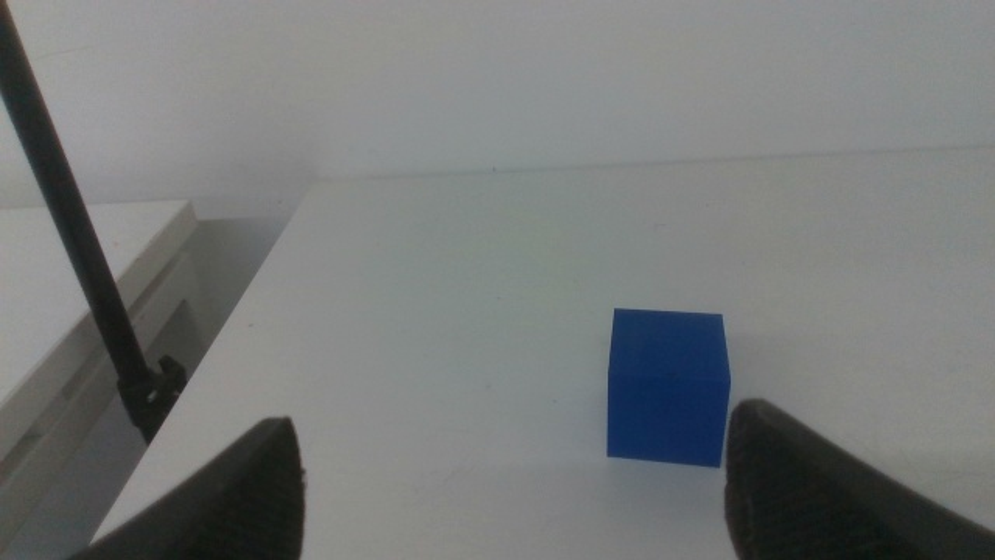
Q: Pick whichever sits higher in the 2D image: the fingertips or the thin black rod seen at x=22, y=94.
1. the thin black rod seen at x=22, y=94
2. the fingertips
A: 1. the thin black rod seen at x=22, y=94
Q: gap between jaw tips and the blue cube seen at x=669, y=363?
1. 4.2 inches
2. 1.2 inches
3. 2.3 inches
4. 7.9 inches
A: 4. 7.9 inches
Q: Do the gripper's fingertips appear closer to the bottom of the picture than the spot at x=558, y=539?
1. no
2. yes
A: 1. no
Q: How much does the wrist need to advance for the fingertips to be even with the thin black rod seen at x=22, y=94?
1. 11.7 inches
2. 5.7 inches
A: 1. 11.7 inches
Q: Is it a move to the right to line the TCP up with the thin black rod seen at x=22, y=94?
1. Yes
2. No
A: 2. No
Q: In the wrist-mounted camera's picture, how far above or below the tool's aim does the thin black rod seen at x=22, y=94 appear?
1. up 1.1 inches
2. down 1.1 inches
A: 1. up 1.1 inches
